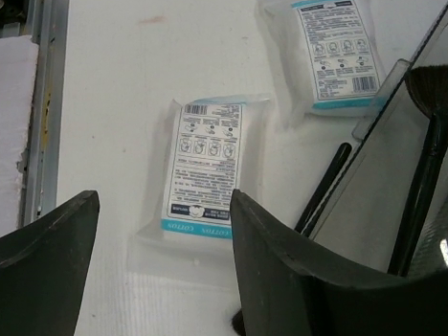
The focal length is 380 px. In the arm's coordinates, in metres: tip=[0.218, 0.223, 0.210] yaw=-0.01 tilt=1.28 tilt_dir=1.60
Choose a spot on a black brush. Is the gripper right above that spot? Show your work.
Black brush: pixel (445, 92)
Going straight down, the gripper lands at: (196, 263)
Offset right in the picture ≈ 0.193 m
Offset up in the picture ≈ 0.113 m
Picture right, in the arm's axes = (cos(yaw), sin(yaw)) = (cos(-0.01), sin(-0.01)) = (1.000, -0.010)
Picture up, in the arm's axes = (-sin(yaw), cos(yaw)) = (0.010, 1.000)
Move = offset right × picture right + offset up × picture up = 0.193 × (1.000, -0.010) + 0.113 × (0.010, 1.000) = (0.194, 0.111) m
Goal = tip + move = (0.218, 0.223) + (0.194, 0.111) = (0.412, 0.334) m
Distance to move = √(0.194² + 0.111²) = 0.224 m
Lined up (within 0.02 m)? 0.224 ≥ 0.02, so no
